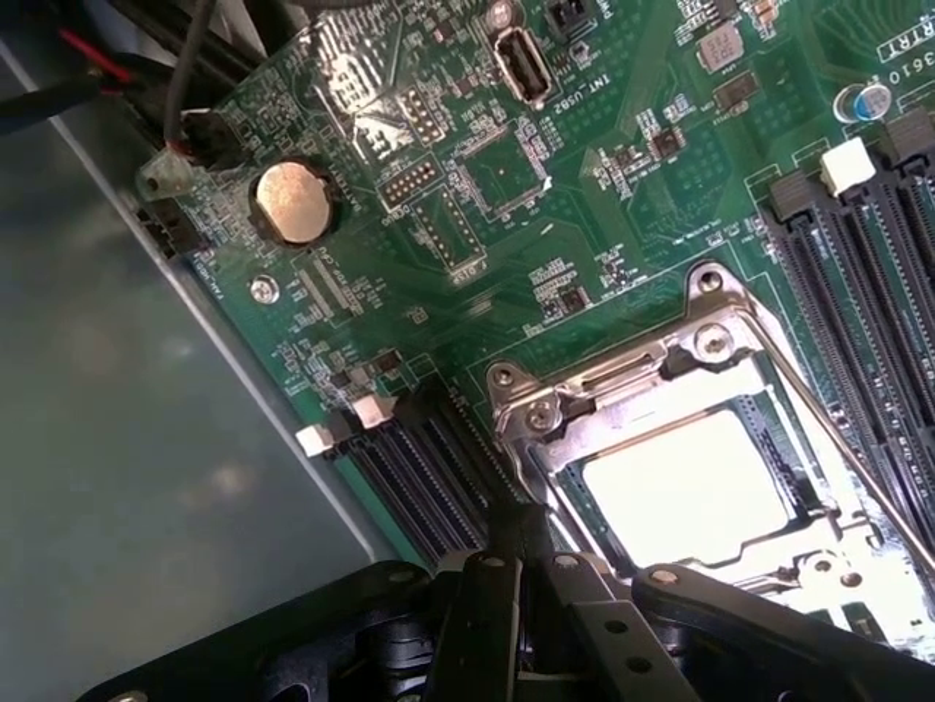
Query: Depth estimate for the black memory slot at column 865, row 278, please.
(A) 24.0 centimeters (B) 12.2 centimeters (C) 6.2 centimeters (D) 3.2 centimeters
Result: B
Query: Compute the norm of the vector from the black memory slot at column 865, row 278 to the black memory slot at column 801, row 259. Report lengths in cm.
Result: 1.4 centimeters.
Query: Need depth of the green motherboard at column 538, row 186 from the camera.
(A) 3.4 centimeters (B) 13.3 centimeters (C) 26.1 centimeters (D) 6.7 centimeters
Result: B
